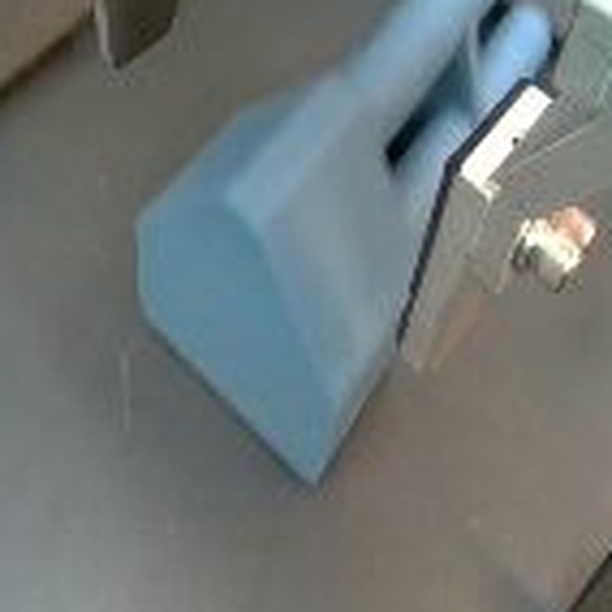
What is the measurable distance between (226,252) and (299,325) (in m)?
0.021

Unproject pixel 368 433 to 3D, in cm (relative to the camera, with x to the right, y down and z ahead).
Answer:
(1.7, 2.6, 19.0)

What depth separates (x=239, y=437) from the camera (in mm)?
185

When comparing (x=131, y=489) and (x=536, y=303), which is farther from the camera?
(x=536, y=303)

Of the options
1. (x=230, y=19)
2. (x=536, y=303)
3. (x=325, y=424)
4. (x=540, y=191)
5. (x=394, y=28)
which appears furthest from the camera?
(x=230, y=19)

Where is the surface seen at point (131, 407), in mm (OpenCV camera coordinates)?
(-49, 21, 184)

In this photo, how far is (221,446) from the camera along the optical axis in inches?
7.22

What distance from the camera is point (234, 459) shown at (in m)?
0.182

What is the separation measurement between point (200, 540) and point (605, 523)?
0.352 feet

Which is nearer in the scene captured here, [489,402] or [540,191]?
[540,191]

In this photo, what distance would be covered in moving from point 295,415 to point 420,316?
0.149 ft

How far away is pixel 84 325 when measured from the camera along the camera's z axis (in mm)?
193

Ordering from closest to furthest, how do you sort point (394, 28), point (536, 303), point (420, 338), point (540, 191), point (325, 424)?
point (540, 191) < point (420, 338) < point (325, 424) < point (394, 28) < point (536, 303)

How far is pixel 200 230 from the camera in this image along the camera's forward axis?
152mm

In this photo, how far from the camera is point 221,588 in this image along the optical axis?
16.8 cm

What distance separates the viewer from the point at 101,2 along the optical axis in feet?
0.508

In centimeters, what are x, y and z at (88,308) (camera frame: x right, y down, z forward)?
(-6.5, 0.1, 19.5)

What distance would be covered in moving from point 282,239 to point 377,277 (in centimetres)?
3.0

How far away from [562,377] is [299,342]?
3.74 inches

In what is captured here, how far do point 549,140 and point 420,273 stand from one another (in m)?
0.033

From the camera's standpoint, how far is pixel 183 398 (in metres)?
0.187

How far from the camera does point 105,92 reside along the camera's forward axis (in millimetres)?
231

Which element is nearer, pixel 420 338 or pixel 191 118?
pixel 420 338
